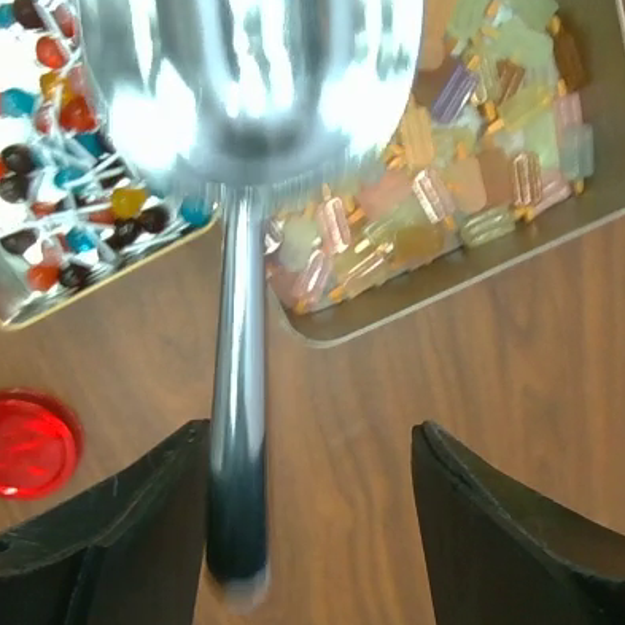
L/R offset to the scoop seen at x=248, y=85 (centimeters; use signs: + is left)	+0.9
distance from camera to the scoop seen at x=248, y=85 (centimeters)	9.8
